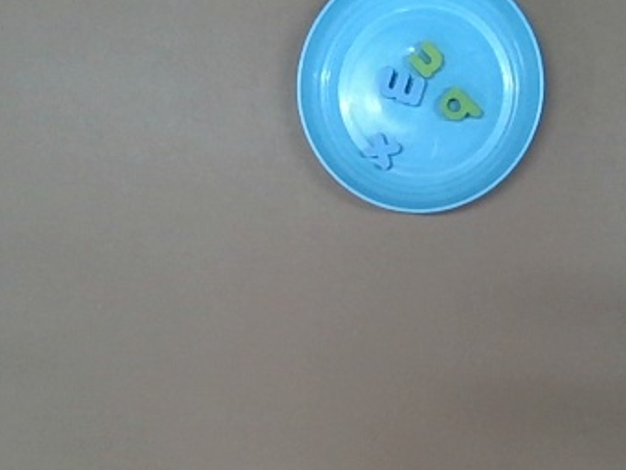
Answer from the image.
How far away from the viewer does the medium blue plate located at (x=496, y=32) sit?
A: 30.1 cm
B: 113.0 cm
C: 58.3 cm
C

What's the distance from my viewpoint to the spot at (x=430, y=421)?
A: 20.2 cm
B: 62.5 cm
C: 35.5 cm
B

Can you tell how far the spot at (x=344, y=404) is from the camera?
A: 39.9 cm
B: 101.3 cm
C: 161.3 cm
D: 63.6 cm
D

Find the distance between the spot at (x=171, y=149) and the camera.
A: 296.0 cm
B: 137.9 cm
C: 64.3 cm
C

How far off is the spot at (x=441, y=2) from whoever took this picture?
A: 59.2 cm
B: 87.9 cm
A

